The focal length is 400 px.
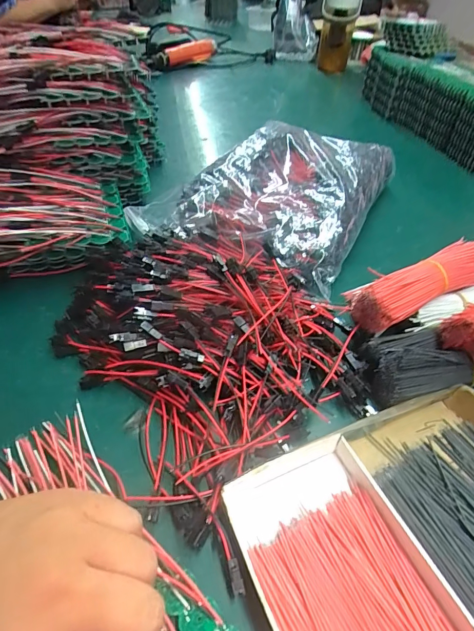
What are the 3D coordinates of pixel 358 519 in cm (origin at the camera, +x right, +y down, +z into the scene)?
(7.6, 12.7, 24.7)

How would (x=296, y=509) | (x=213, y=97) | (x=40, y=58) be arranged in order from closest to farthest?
(x=296, y=509), (x=40, y=58), (x=213, y=97)

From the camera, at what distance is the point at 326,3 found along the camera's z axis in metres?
0.88

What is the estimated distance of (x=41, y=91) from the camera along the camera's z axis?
1.302 feet

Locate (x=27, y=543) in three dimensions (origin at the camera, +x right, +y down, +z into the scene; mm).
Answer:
(-84, 92, 159)

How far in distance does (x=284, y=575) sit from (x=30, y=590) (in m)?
0.14

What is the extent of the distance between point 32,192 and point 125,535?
1.175 ft

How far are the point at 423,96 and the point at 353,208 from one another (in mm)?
397

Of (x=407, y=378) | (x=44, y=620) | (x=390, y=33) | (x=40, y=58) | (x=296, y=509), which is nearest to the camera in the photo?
(x=44, y=620)

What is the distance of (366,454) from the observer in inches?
10.83

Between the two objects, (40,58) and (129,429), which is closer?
(129,429)

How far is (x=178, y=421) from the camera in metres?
0.29

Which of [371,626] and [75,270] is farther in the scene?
[75,270]

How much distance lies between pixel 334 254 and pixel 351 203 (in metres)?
0.08

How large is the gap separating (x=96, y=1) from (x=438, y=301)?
2.05 meters

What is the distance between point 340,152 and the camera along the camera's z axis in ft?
1.73

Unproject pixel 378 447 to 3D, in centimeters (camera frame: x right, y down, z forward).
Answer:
(10.1, 9.4, 28.1)

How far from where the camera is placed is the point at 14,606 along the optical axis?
0.14m

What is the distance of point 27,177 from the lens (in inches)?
16.02

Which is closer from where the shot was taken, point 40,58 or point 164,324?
point 164,324

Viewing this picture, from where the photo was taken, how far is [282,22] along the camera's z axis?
98.9 centimetres

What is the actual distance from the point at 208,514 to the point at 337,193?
0.36 metres

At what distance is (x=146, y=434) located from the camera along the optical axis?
290mm
